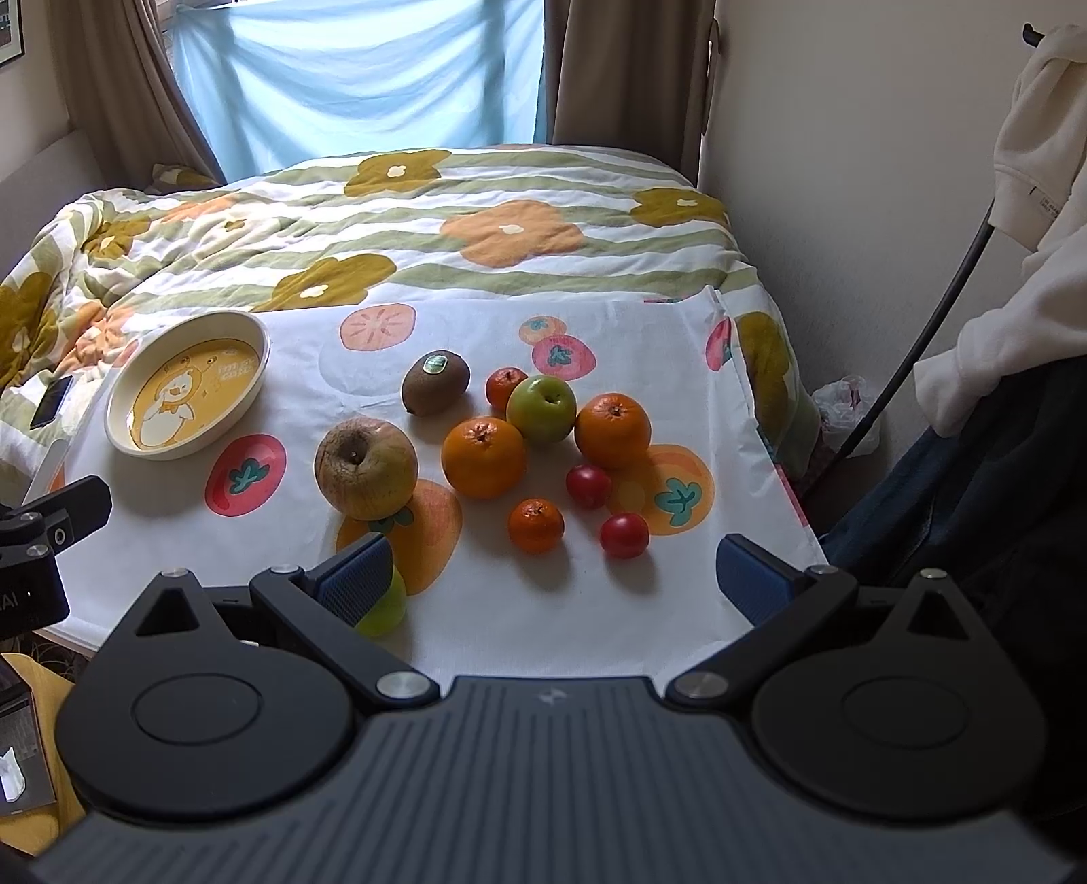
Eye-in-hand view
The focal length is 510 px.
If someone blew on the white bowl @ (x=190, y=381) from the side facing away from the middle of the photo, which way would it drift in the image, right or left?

right

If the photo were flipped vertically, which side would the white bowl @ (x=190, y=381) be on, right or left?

left

